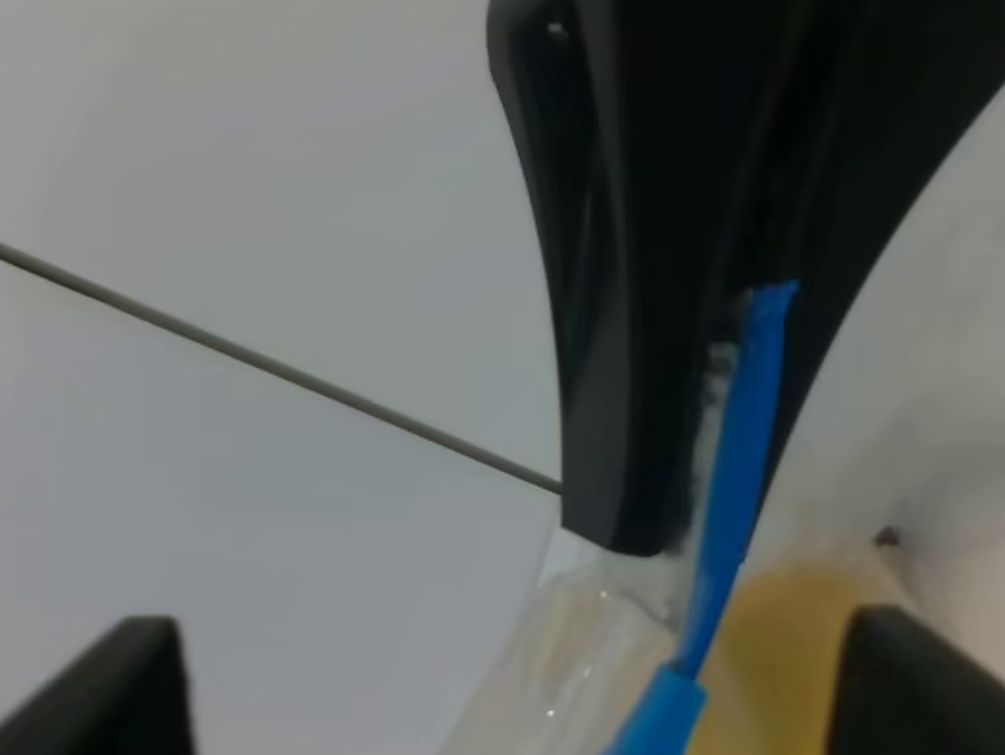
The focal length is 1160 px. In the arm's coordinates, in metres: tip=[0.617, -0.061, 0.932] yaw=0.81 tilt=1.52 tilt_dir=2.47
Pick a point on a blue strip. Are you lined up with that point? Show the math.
Blue strip: pixel (730, 482)
Going straight down, the gripper lands: right of the picture
Gap right in the picture ≈ 0.021 m (measured in the arm's xy plane; from this camera angle, the point appears left of the landing spot)
Gap up in the picture ≈ 0.027 m
Picture right, in the arm's axes = (cos(yaw), sin(yaw)) = (cos(0.81), sin(0.81)) = (0.689, 0.724)
Picture up, in the arm's axes = (-sin(yaw), cos(yaw)) = (-0.724, 0.689)
Move = gap right × picture right + gap up × picture up = 0.021 × (0.689, 0.724) + 0.027 × (-0.724, 0.689) = (-0.005, 0.034) m
Goal = tip + move = (0.617, -0.061) + (-0.005, 0.034) = (0.612, -0.027) m
Distance to move = √((-0.005)² + 0.034²) = 0.034 m
Lined up (within 0.02 m)? 0.034 ≥ 0.02, so no
